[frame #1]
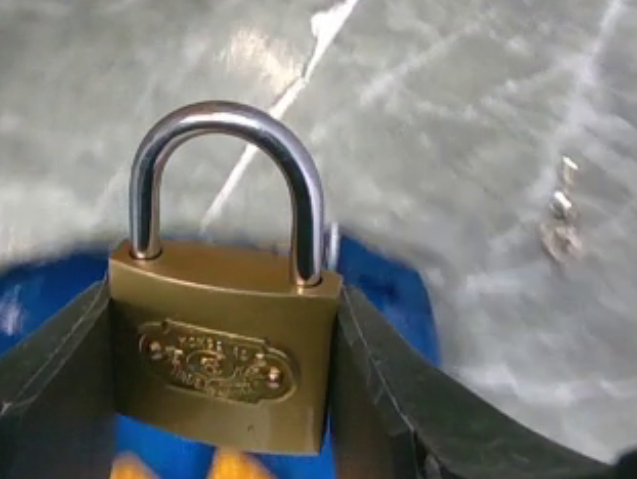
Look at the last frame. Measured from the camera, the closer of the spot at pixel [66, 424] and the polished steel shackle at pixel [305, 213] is the spot at pixel [66, 424].
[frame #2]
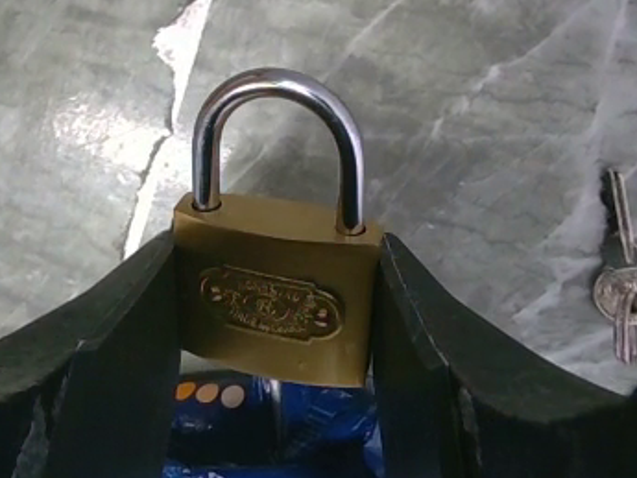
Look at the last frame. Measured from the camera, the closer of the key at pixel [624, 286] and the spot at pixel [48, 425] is the spot at pixel [48, 425].
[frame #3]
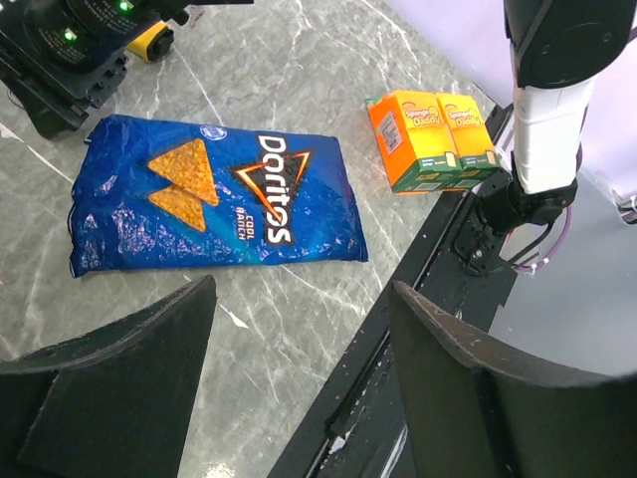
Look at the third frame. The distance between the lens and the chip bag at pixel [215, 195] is 41 cm.
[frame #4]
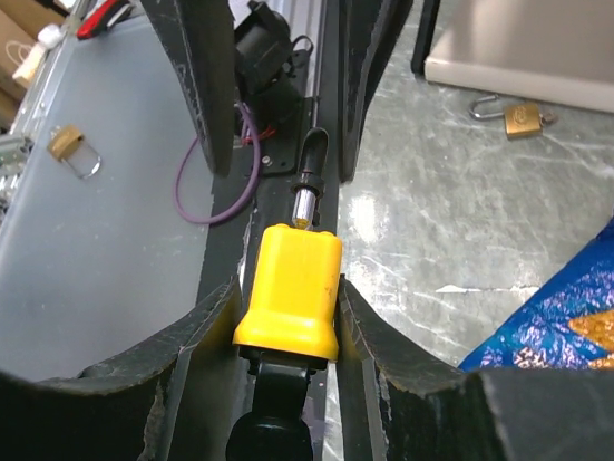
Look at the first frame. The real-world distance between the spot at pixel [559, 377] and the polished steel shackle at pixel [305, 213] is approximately 20 cm.
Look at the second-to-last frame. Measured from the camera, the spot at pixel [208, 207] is 40 cm away.
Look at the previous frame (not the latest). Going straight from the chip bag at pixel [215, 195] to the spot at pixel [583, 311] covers 58 cm.
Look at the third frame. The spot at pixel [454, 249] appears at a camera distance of 54 cm.
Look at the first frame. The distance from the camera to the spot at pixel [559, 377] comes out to 29 cm.
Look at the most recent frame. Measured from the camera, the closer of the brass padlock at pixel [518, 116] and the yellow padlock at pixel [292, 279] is the yellow padlock.
